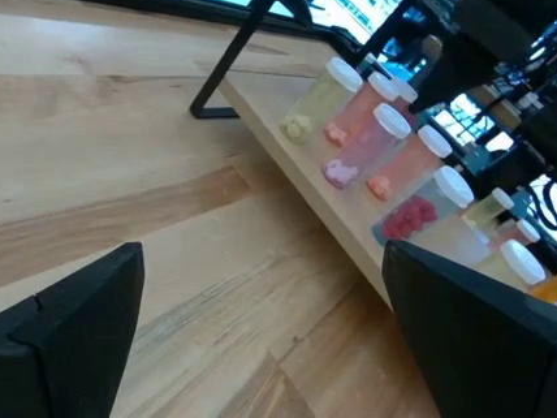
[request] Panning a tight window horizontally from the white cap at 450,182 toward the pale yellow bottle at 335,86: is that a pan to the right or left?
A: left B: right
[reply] A: left
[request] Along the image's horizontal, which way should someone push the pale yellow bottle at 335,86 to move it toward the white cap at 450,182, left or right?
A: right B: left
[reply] A: right
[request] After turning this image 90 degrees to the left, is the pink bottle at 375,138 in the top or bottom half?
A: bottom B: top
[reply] B: top
